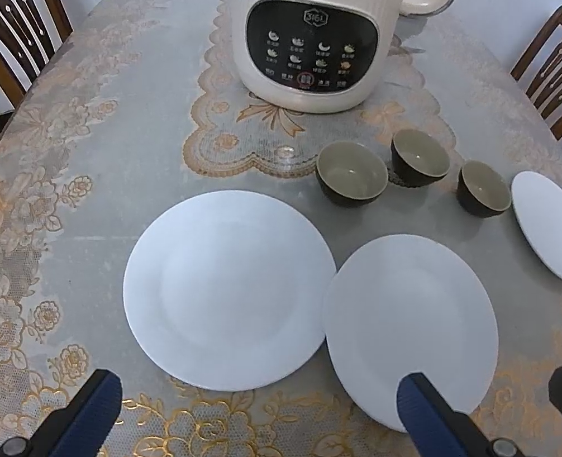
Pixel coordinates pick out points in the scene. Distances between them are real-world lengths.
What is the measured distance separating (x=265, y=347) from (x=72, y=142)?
28.6 centimetres

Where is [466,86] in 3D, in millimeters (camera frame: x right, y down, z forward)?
(288, -230, 446)

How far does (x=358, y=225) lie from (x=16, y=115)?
43.6cm

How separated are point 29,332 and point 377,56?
38.5 cm

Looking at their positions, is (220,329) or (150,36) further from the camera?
(150,36)

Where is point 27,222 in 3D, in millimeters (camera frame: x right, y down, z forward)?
(-231, -14, 253)

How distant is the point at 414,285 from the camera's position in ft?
0.823

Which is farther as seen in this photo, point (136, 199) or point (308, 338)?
point (136, 199)

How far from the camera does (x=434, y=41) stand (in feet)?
1.718

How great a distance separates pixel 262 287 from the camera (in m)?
0.243

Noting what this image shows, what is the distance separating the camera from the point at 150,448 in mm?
175

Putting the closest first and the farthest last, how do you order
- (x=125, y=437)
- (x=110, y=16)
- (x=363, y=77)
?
(x=125, y=437)
(x=363, y=77)
(x=110, y=16)

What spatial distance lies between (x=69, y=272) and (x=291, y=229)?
0.589 feet

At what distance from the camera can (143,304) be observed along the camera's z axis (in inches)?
8.45

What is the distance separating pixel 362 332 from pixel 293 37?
0.786 ft

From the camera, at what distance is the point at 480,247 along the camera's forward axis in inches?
11.25

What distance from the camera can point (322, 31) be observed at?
250mm

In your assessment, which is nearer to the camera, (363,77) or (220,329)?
(220,329)

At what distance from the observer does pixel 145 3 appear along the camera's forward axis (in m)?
0.513

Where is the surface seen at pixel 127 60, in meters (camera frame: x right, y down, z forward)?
(-0.200, -0.236, 0.392)

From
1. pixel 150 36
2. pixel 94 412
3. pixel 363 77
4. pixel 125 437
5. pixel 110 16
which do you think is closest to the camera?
pixel 94 412

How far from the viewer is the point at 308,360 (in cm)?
21.9

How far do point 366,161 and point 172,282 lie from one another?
0.607 ft
